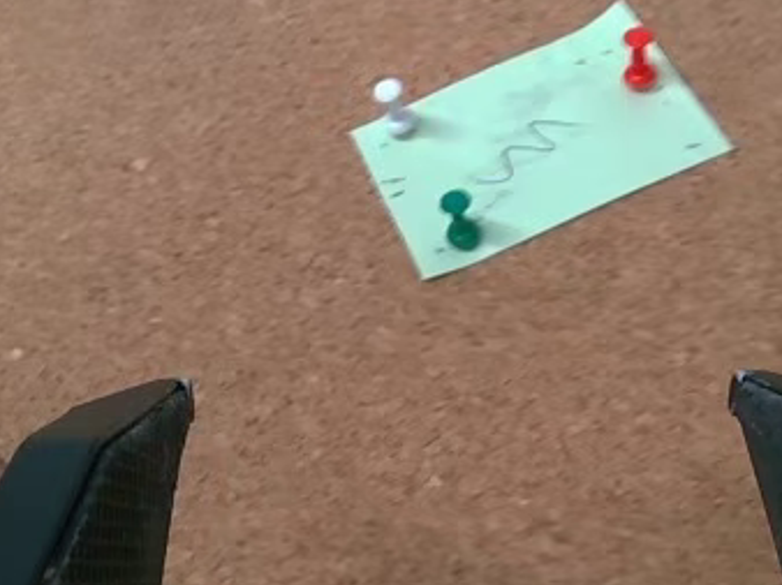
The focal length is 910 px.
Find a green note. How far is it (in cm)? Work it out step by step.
Pixel: (547, 137)
Endpoints: (391, 212), (677, 74)
Size in the image = sqrt((677 - 391)^2 + (212 - 74)^2) = 318 px
Physical size: about 7.5 cm
Depth = focal length * physical size / size in the image = 910 * 7.5 / 318 = 21.5 cm
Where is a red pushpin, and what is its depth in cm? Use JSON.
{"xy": [639, 75], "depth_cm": 21.5}
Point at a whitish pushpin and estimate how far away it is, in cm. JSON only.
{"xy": [401, 121], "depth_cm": 22.2}
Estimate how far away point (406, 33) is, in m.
0.241
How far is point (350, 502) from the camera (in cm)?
18.4
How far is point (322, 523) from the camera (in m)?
0.183
